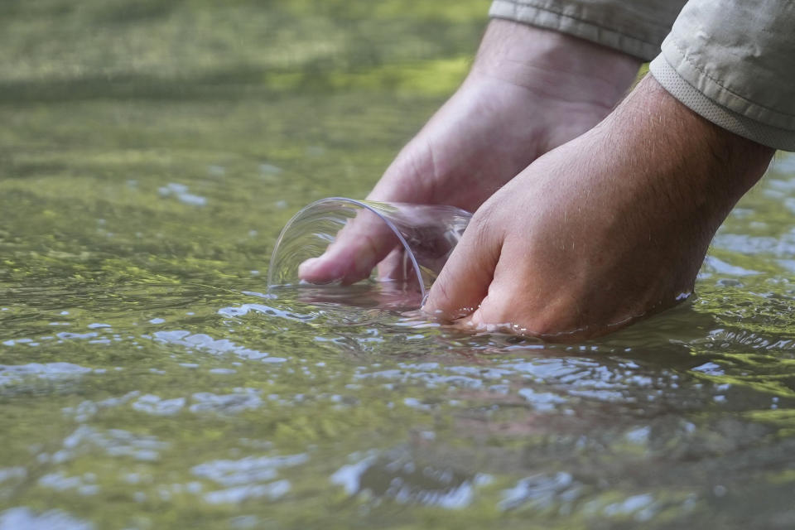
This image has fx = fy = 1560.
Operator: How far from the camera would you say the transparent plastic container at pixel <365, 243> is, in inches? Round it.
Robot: 34
